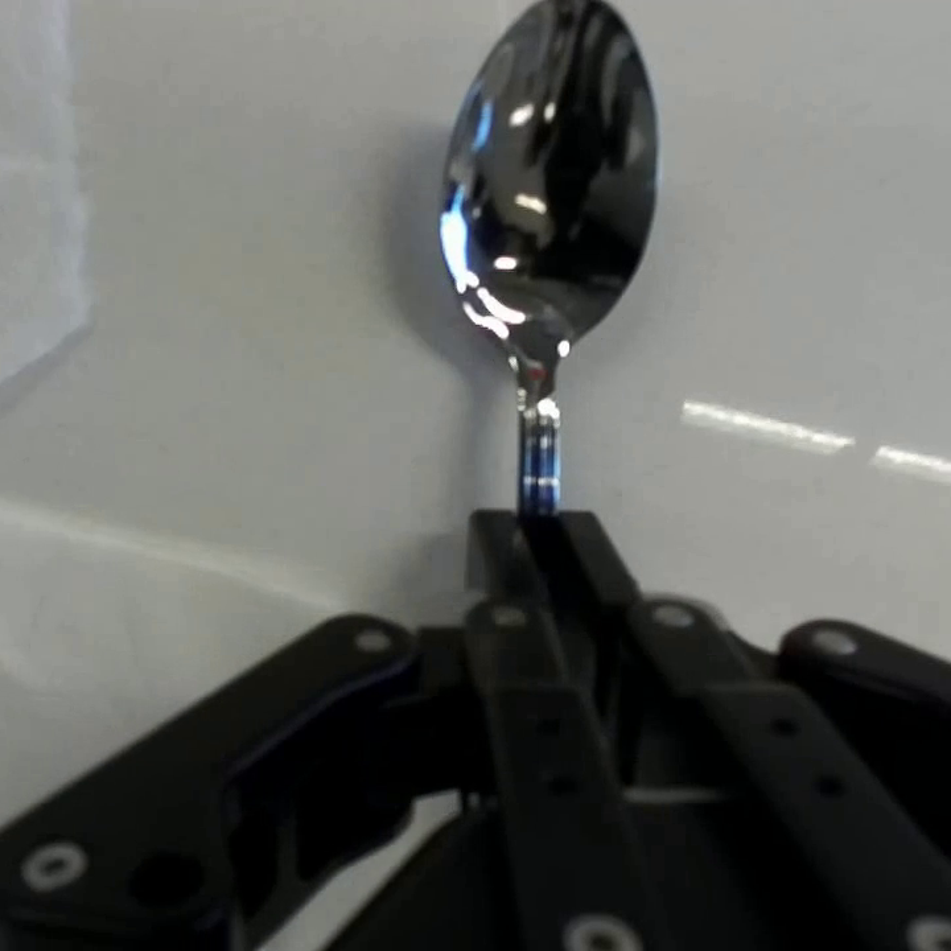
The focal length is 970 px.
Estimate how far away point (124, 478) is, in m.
0.179
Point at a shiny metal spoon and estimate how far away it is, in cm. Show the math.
Position in the image: (550, 189)
Edges: (440, 238), (636, 268)
Size in the image = √((636 - 440)² + (268 - 238)²) = 198 px
Real size ≈ 3.2 cm
Distance from the camera = focal length · real size / size in the image = 970 · 3.2 / 198 = 15.7 cm
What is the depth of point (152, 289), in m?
0.174
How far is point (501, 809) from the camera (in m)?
0.085
